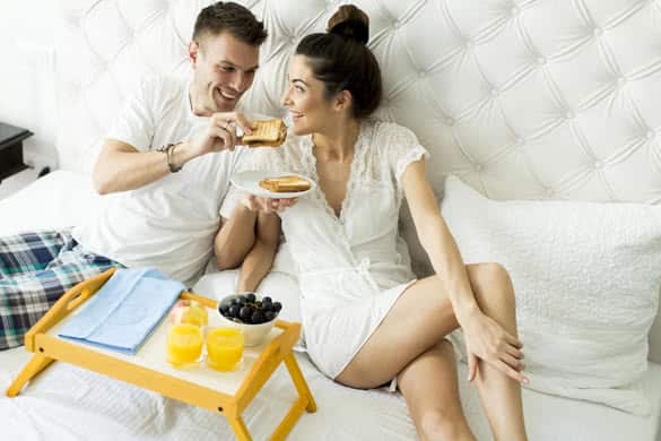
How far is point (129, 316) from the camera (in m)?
1.571
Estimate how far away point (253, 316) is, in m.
1.500
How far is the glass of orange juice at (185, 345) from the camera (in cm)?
141.7
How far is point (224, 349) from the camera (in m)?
1.415
